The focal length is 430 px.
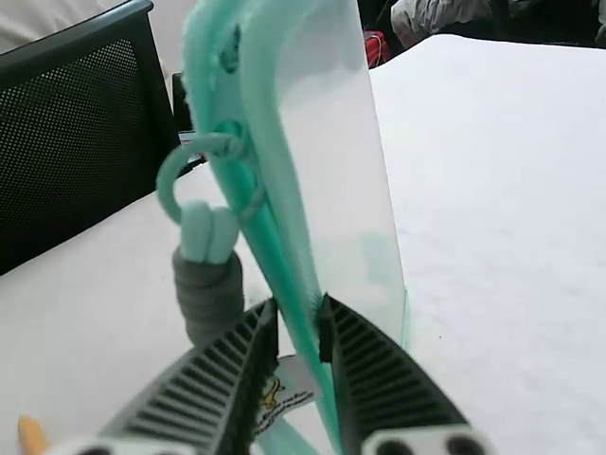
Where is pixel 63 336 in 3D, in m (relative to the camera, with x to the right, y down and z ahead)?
(-0.190, 0.085, 0.339)

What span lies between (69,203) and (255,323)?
53.7 cm

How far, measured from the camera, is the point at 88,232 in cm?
45.2

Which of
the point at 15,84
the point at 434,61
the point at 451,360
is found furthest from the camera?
the point at 434,61

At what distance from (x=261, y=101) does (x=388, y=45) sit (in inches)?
92.47

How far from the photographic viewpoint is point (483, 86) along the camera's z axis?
1.718 feet

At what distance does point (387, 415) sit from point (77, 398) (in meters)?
0.274

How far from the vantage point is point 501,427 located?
0.219 meters

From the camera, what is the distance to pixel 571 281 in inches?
10.98

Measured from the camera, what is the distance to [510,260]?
0.303 m

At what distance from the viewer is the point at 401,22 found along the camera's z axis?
6.481ft

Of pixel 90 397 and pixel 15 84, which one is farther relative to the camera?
pixel 15 84

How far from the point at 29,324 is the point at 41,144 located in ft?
0.771

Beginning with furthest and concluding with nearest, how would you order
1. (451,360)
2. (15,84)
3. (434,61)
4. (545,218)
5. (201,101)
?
1. (434,61)
2. (15,84)
3. (545,218)
4. (451,360)
5. (201,101)

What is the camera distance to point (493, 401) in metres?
0.230

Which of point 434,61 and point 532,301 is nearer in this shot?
point 532,301

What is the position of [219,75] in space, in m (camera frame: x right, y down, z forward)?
(-0.020, -0.036, 0.102)

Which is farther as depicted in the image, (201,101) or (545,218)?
(545,218)

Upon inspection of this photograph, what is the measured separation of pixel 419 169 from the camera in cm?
41.5

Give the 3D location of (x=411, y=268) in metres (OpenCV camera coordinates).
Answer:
(0.079, 0.030, 0.316)

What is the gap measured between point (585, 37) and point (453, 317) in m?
1.852

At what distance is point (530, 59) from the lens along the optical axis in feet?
1.838

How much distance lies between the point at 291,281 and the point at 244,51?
0.063 m
